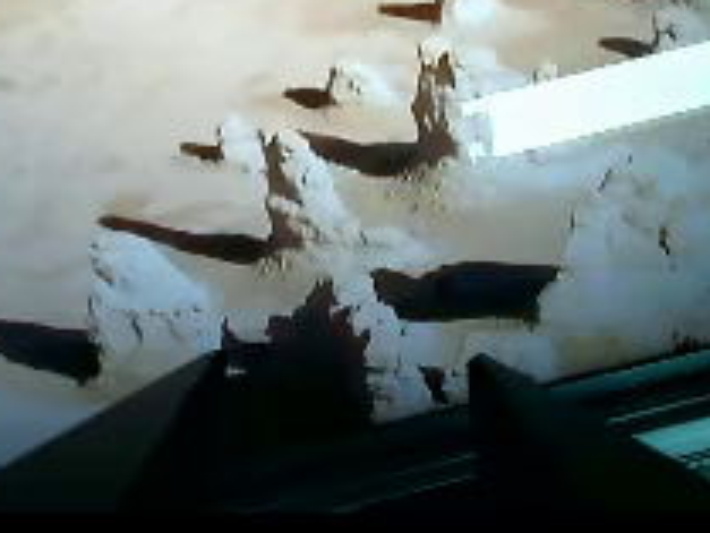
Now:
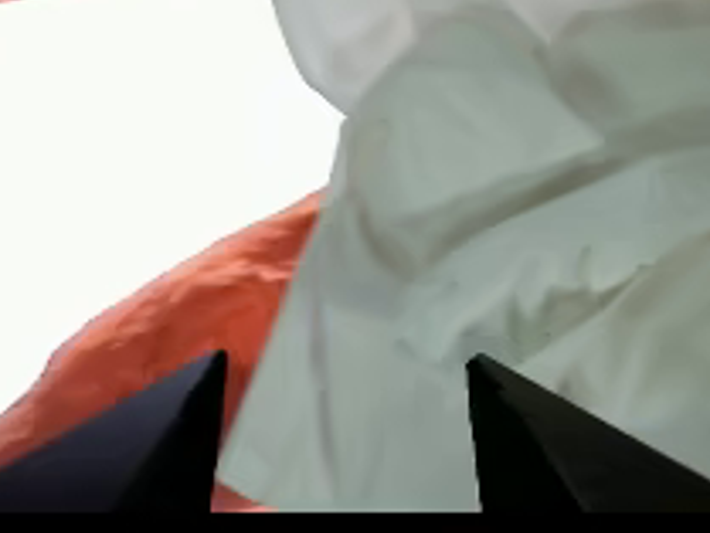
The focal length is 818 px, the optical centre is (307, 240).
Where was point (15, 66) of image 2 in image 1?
out of view
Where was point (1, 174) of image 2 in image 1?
out of view
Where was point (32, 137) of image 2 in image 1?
out of view
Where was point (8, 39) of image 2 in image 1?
out of view
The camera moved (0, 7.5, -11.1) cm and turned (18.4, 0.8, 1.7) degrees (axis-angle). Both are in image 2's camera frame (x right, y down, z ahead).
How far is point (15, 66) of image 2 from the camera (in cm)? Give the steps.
Same point in image 1: out of view, so can't triangulate
Depth ≈ 40.9 cm
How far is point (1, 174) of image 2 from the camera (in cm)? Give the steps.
Same point in image 1: out of view, so can't triangulate
Depth ≈ 41.5 cm
